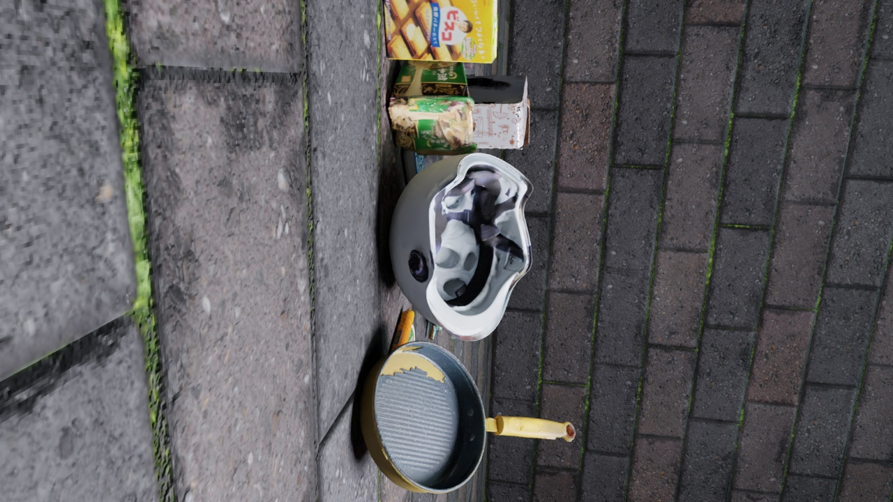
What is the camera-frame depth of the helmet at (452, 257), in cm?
91.9
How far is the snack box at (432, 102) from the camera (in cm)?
88.9
